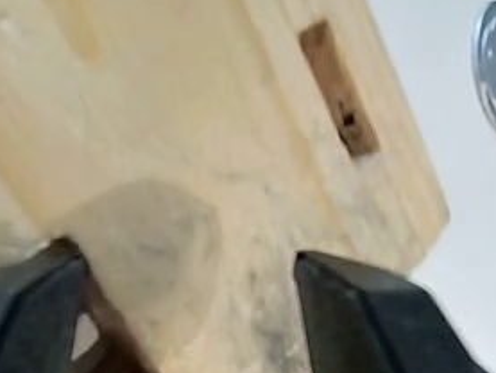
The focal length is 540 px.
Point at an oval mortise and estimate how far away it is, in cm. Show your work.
Location: (317, 40)
Edge pixels: (310, 25), (366, 155)
Size in the image = sqrt((366 - 310)**2 + (155 - 25)**2) = 142 px
Actual size ~ 3.5 cm
Distance = focal length * actual size / size in the image = 540 * 3.5 / 142 = 13.3 cm
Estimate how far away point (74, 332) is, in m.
0.094
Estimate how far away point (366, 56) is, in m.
0.140
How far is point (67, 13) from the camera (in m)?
0.097
